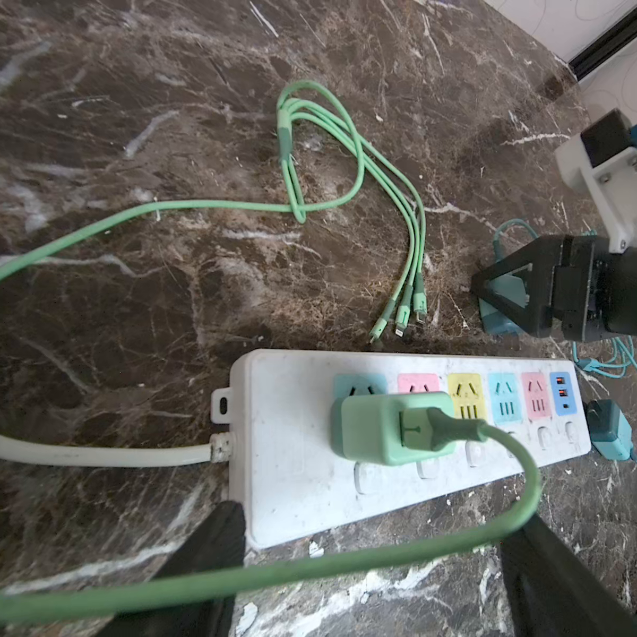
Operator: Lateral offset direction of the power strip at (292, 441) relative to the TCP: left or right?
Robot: left
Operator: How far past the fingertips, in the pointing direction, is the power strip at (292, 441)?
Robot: 0.059 m
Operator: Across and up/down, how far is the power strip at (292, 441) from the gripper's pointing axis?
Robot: 0.036 m to the left, 0.032 m down
